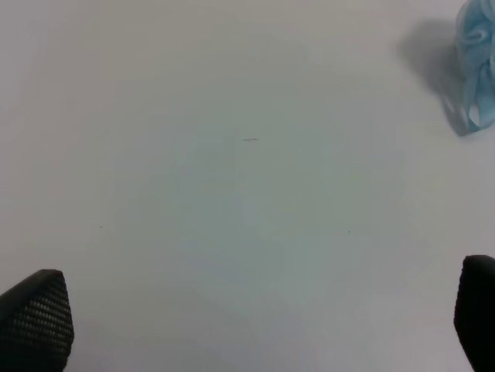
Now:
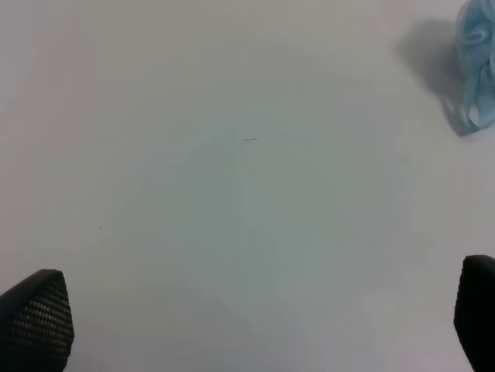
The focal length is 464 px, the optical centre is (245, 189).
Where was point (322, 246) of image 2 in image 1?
[323, 251]
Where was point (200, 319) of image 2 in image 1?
[195, 320]
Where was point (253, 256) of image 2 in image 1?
[251, 258]
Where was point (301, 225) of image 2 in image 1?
[301, 229]
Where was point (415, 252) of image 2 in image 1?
[417, 261]
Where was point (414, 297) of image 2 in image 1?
[415, 306]
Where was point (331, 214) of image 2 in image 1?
[332, 219]
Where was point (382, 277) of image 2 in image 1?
[382, 285]
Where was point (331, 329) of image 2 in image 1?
[329, 335]
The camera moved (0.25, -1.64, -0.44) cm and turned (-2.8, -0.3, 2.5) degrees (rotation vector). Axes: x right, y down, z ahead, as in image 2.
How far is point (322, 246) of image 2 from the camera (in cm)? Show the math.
In image 1: (323, 251)
Lens distortion: small
Without the rotation = (323, 251) rotated by (2.8, 0.3, -2.5) degrees = (327, 225)
Shift in y = 225 - 246 = -21 px
Pixels from centre = 225 - 189 = 36 px
Depth = (focal length * move down - pixels from centre * move ahead) / shift = (464 * (-1.64) - 36 * (-0.44)) / (-21) = (-760.96 - (-15.84)) / (-21) = -745.12 / (-21) = 35.5 cm
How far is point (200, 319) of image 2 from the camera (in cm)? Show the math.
In image 1: (195, 320)
Lens distortion: small
Without the rotation = (195, 320) rotated by (2.8, 0.3, -2.5) degrees = (203, 298)
Shift in y = 298 - 319 = -21 px
Pixels from centre = 298 - 189 = 109 px
Depth = (focal length * move down - pixels from centre * move ahead) / shift = (464 * (-1.64) - 109 * (-0.44)) / (-21) = (-760.96 - (-47.96)) / (-21) = -713 / (-21) = 34.0 cm
